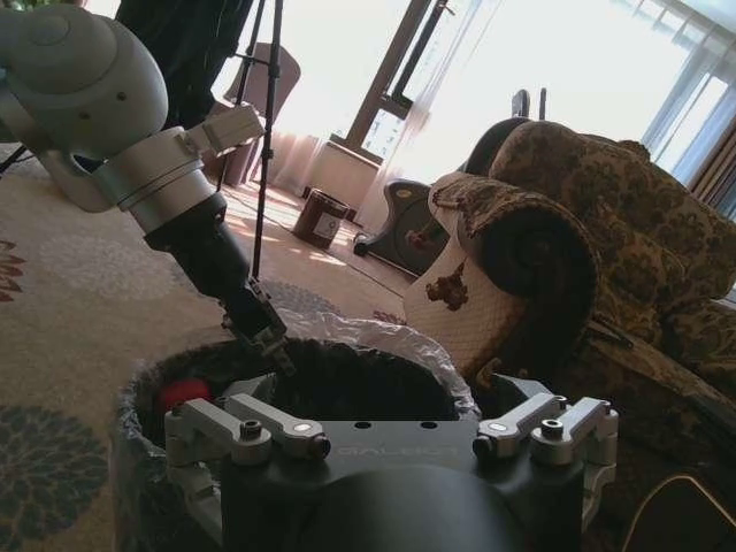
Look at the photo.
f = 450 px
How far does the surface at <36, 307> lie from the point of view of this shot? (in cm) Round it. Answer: Along the camera's viewing axis, the surface at <36, 307> is 92 centimetres out.
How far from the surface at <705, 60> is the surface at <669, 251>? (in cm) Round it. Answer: Taking depth into account, the surface at <669, 251> and the surface at <705, 60> are 249 centimetres apart.
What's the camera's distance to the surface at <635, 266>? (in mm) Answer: Looking through the camera, the surface at <635, 266> is about 1422 millimetres away.
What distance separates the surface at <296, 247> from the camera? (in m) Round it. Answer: The z-distance from the camera to the surface at <296, 247> is 2.16 metres.
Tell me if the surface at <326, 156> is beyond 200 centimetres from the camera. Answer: yep
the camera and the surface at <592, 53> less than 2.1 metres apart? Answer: nope
